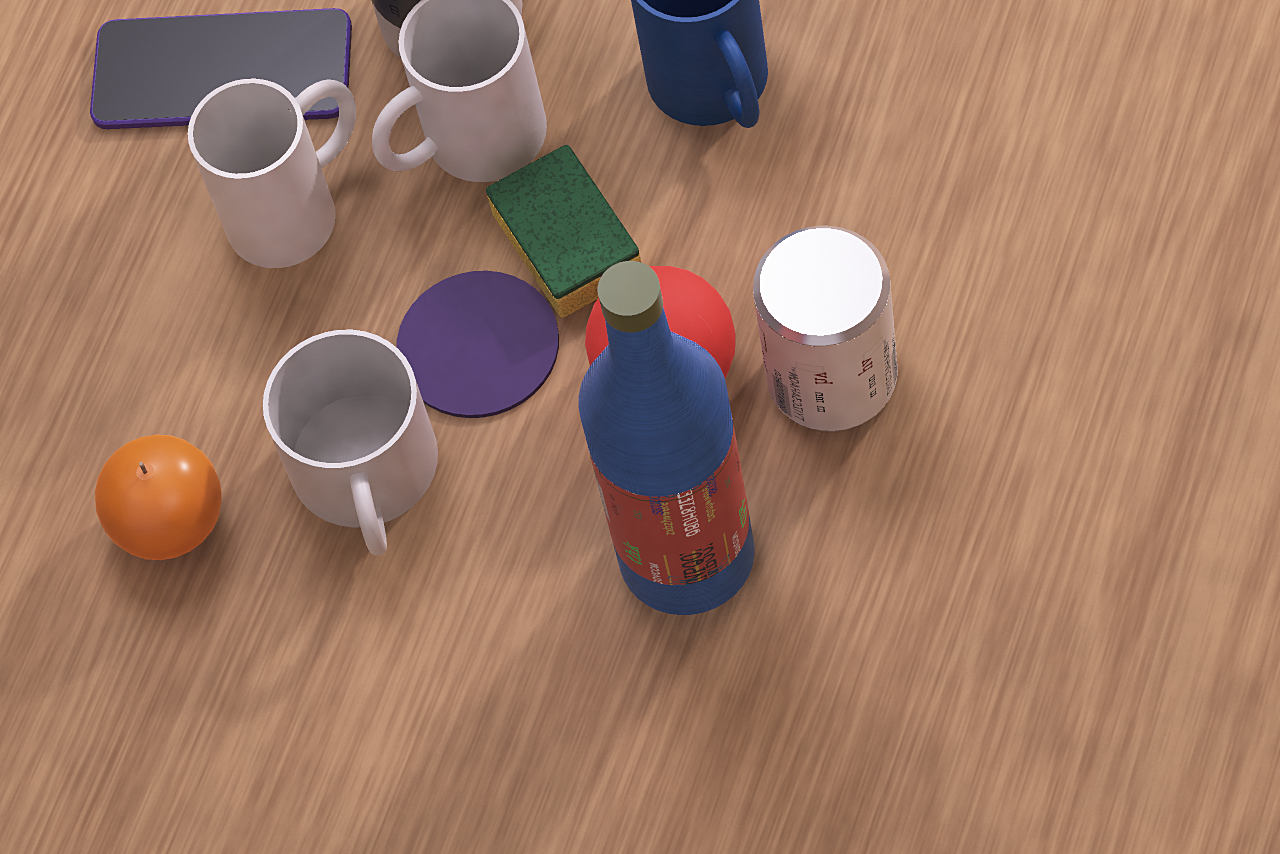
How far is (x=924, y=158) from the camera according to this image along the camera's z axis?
80.84 inches

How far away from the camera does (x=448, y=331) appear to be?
2029mm

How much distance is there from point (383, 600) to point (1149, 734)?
1.401 feet

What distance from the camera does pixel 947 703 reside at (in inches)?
74.74

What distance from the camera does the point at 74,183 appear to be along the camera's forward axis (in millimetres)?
2106

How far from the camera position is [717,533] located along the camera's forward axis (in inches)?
73.40

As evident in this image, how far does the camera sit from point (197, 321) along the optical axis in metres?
2.054

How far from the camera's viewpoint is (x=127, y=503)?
6.354 ft

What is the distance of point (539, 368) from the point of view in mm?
2012

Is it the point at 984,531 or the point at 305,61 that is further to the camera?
the point at 305,61

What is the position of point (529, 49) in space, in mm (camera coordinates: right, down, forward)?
(-63, -217, 2025)

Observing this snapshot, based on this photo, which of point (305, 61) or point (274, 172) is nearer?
point (274, 172)

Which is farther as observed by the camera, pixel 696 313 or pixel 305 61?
pixel 305 61

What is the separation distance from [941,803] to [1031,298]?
1.014 feet

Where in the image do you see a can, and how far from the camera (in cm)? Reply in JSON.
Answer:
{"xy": [826, 327], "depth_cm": 188.5}

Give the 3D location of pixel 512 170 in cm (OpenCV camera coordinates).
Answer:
(-7.5, -15.1, 207.3)

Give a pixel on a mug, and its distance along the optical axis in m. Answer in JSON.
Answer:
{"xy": [703, 58], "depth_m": 2.015}

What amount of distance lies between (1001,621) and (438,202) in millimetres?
424

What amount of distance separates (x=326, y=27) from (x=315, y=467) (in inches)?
13.24
